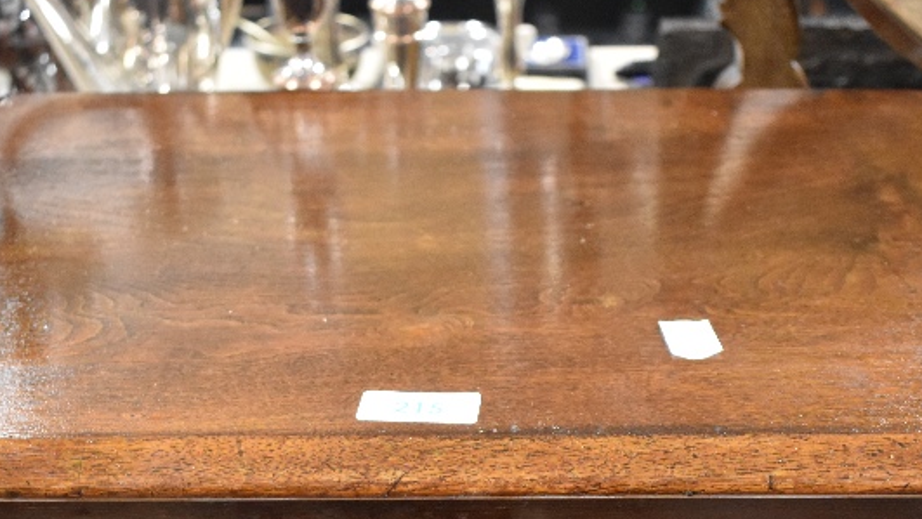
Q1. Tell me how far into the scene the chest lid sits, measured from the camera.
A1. From where the picture was taken, the chest lid is about 734 millimeters away.

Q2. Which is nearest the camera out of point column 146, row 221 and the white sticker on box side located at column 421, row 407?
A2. Measured from the camera, the closer of point column 146, row 221 and the white sticker on box side located at column 421, row 407 is the white sticker on box side located at column 421, row 407.

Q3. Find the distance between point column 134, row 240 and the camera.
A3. The picture puts point column 134, row 240 at a depth of 764 millimeters.

